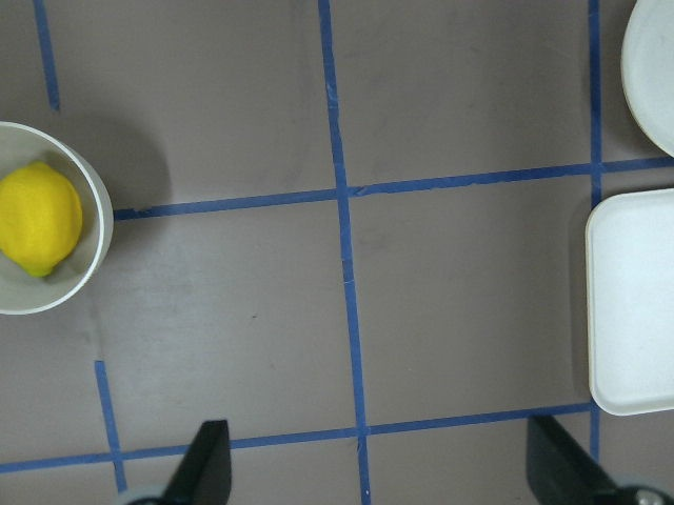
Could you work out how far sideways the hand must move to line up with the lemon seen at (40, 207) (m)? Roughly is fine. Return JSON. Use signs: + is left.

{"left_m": 0.25}

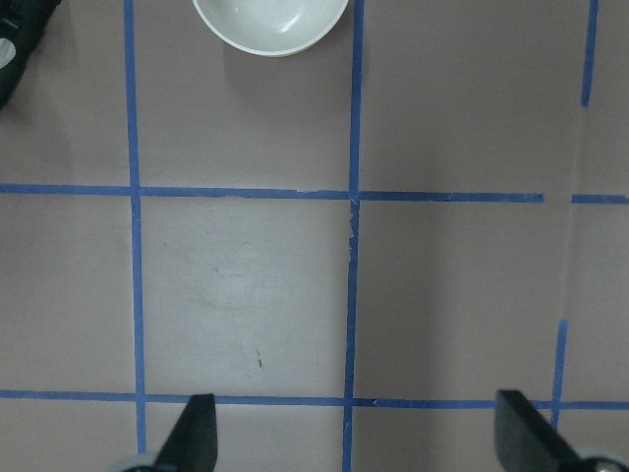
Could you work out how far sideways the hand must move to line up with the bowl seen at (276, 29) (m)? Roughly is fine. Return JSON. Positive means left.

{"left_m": 0.06}

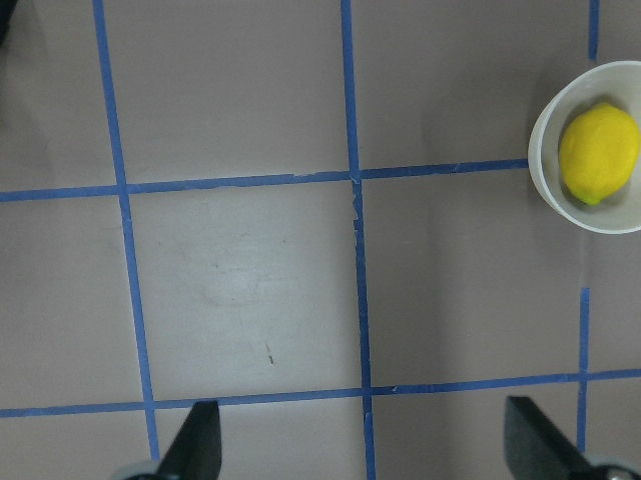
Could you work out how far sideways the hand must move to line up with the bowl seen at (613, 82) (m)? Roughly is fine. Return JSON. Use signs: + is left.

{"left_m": -0.25}

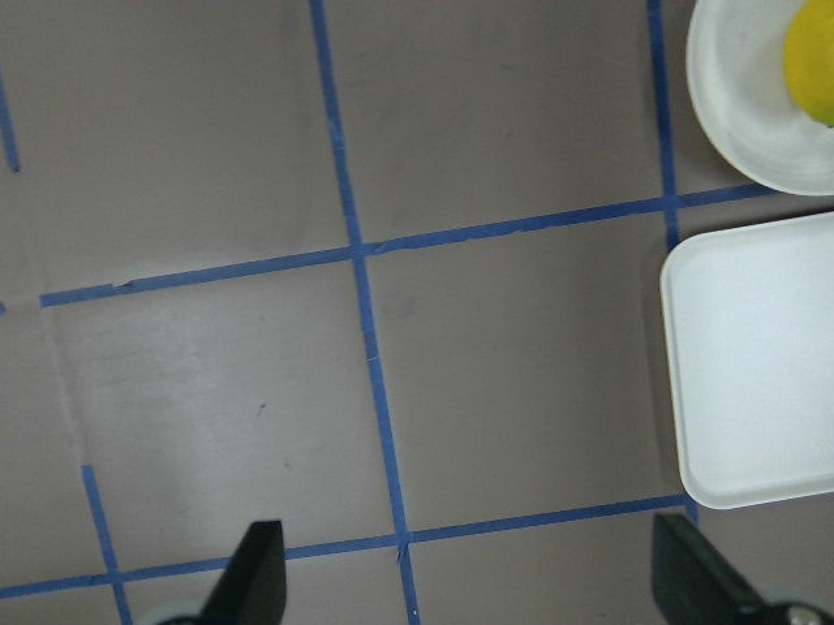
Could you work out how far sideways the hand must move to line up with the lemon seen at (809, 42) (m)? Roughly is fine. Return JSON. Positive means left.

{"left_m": -0.24}

